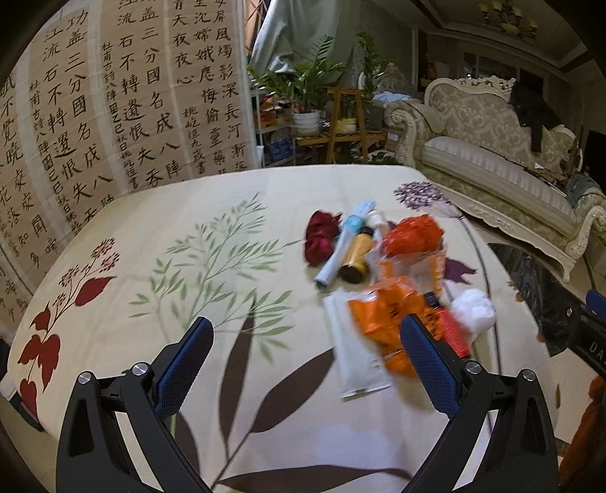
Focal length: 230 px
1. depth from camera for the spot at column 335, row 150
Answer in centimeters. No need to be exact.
Looks like 129 cm.
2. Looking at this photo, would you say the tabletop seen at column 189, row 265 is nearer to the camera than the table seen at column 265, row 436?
No
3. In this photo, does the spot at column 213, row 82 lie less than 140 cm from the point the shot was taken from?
Yes
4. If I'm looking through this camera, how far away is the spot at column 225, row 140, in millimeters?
910 mm from the camera.
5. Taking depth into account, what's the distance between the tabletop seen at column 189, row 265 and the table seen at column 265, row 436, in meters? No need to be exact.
It comes to 0.20 m.
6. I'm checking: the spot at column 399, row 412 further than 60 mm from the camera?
Yes
